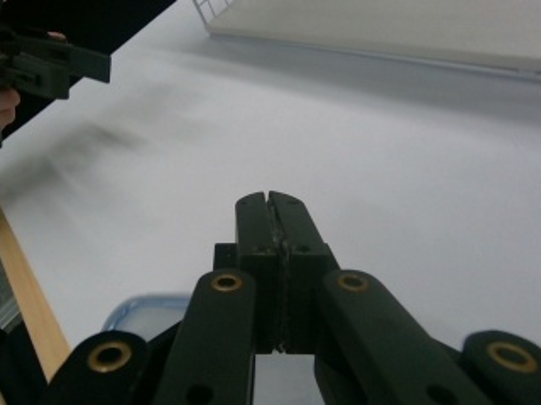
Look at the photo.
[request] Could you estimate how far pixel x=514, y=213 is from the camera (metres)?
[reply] 0.198 m
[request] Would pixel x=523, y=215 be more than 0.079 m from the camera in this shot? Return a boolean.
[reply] True
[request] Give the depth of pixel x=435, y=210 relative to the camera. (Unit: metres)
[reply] 0.213 m
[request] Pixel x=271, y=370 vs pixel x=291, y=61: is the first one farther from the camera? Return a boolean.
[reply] False
